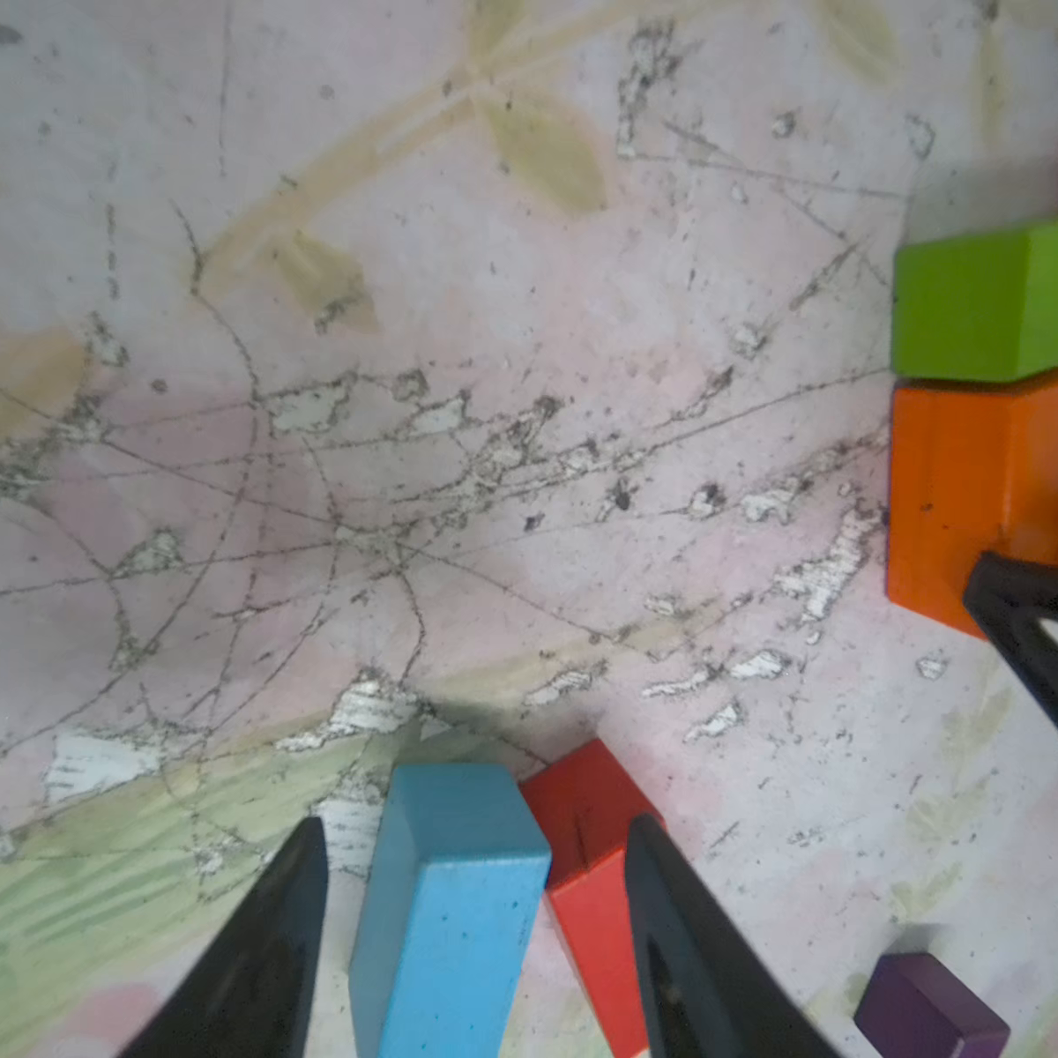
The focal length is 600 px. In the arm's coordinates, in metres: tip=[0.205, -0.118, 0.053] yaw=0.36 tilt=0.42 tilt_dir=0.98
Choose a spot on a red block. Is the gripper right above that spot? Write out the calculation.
Red block: at (587, 825)
Going straight down, the gripper lands at: (414, 711)
Error right in the image ~ 0.033 m
Error up in the image ~ -0.022 m
Image right, in the arm's axes = (cos(yaw), sin(yaw)) = (cos(0.36), sin(0.36)) = (0.936, 0.352)
Image up, in the arm's axes = (-sin(yaw), cos(yaw)) = (-0.352, 0.936)
Move = error right * image right + error up * image up = 0.033 * (0.936, 0.352) + (-0.022) * (-0.352, 0.936) = (0.039, -0.009) m
Target = tip + move = (0.205, -0.118) + (0.039, -0.009) = (0.244, -0.127) m
Distance to move = sqrt(0.039**2 + (-0.009)**2) = 0.040 m
Lined up (within 0.02 m)? 0.040 >= 0.02, so no
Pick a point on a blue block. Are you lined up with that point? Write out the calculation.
Blue block: at (448, 897)
Going straight down, the gripper lands at: (414, 711)
Error right in the image ~ -0.001 m
Error up in the image ~ -0.022 m
Image right, in the arm's axes = (cos(yaw), sin(yaw)) = (cos(0.36), sin(0.36)) = (0.936, 0.352)
Image up, in the arm's axes = (-sin(yaw), cos(yaw)) = (-0.352, 0.936)
Move = error right * image right + error up * image up = -0.001 * (0.936, 0.352) + (-0.022) * (-0.352, 0.936) = (0.007, -0.021) m
Target = tip + move = (0.205, -0.118) + (0.007, -0.021) = (0.212, -0.139) m
Distance to move = sqrt(0.007**2 + (-0.021)**2) = 0.022 m
Lined up (within 0.02 m)? 0.022 >= 0.02, so no
